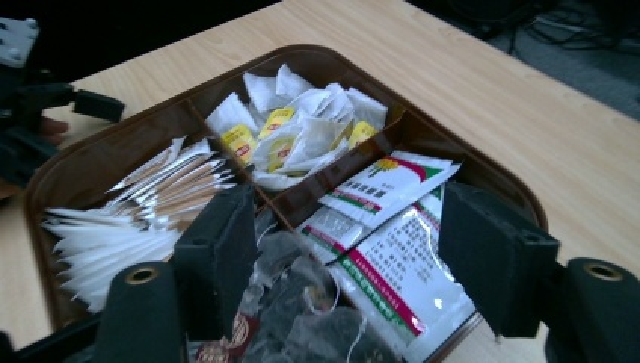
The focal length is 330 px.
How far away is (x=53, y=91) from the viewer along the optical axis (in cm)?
28.6

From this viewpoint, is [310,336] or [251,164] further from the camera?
[251,164]

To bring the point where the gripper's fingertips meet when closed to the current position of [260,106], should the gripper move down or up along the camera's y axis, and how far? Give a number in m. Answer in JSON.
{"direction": "up", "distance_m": 0.069}

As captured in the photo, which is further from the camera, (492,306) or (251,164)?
(251,164)

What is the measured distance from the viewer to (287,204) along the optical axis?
8.70 inches

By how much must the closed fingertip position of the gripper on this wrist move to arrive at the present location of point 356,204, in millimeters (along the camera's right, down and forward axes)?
(16, 9, 104)

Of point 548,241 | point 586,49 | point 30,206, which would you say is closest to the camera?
point 548,241

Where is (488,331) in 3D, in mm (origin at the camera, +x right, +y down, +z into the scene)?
(108, 96, 209)

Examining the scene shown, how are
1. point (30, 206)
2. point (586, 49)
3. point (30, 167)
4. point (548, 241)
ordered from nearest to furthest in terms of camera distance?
point (548, 241) → point (30, 206) → point (30, 167) → point (586, 49)

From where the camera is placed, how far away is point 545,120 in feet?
1.031

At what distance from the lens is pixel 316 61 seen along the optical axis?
0.299 m

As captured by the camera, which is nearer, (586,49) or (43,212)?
(43,212)

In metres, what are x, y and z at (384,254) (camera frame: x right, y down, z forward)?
(0.037, 0.043, 0.190)

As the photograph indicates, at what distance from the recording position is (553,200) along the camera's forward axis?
26.3 centimetres

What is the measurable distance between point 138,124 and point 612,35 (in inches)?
75.67

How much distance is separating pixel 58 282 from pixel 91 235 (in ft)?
0.101

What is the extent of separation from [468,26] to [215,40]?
1.439 m

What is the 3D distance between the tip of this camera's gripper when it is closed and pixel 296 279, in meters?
0.082

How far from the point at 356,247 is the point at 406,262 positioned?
3.0 cm

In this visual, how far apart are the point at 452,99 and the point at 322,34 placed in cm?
18.8

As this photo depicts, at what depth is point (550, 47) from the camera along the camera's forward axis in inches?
57.54

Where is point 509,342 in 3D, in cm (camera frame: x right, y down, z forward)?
(12.0, 10.1, 20.5)

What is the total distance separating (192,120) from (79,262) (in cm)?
13.6

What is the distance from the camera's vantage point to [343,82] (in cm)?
28.8

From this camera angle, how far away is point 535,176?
10.91 inches

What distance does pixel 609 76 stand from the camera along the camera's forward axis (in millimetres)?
1325

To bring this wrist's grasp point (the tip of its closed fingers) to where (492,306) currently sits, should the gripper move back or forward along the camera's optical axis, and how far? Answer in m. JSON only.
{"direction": "back", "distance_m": 0.036}
